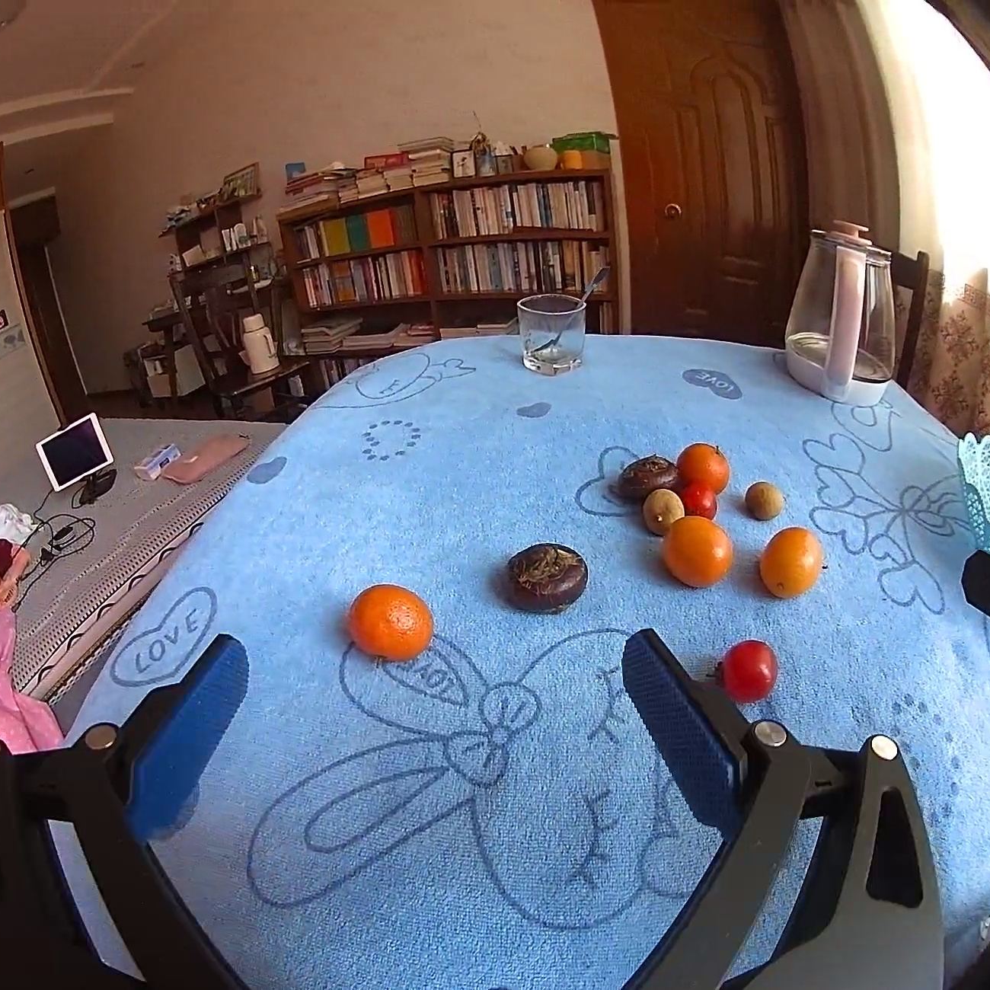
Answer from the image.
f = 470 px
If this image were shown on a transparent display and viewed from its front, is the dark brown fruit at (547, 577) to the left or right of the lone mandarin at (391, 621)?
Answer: right
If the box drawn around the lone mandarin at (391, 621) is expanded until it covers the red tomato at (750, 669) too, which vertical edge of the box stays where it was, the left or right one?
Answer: left
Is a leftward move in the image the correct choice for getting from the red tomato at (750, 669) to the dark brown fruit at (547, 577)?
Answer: yes
